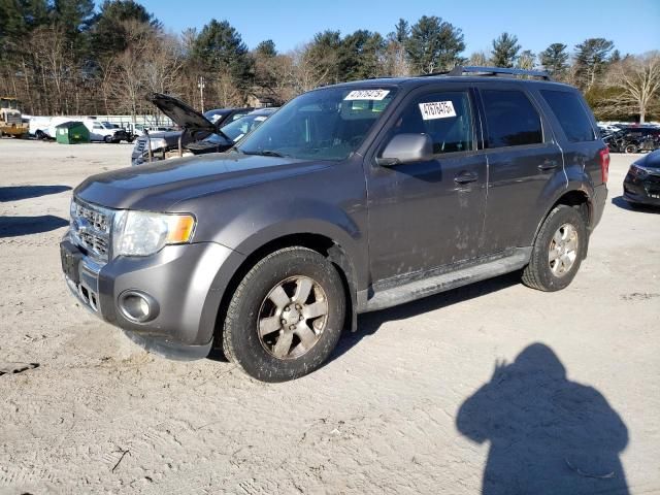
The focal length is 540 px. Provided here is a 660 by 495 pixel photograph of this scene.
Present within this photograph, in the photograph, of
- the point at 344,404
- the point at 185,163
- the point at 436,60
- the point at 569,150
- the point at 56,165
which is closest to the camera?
the point at 344,404

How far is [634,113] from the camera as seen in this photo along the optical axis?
57.6 m

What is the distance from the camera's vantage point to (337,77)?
63.1 m

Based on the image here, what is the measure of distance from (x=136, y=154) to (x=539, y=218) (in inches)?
369

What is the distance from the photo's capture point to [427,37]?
225 ft

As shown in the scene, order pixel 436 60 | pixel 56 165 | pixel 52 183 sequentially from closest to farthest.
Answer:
pixel 52 183, pixel 56 165, pixel 436 60

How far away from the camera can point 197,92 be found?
63.7m

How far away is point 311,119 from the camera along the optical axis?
4.25 meters

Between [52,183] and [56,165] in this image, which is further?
[56,165]

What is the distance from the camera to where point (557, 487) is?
2.48 meters

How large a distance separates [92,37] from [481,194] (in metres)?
71.1

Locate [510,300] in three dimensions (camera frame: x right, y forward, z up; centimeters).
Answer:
(166, 491, -49)

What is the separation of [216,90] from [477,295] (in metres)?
64.6

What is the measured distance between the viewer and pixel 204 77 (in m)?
65.8

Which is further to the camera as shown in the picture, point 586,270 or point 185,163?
point 586,270

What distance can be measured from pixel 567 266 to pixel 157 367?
390cm

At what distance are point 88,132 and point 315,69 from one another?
92.4 ft

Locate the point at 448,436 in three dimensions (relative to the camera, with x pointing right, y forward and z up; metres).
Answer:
(0.63, 2.86, -1.01)

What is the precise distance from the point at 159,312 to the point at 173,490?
93 centimetres

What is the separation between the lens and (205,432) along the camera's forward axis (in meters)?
2.90

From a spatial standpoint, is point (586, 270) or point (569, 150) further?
point (586, 270)

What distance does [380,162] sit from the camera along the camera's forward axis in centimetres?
360

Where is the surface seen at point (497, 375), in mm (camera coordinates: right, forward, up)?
(1100, 3514, -843)
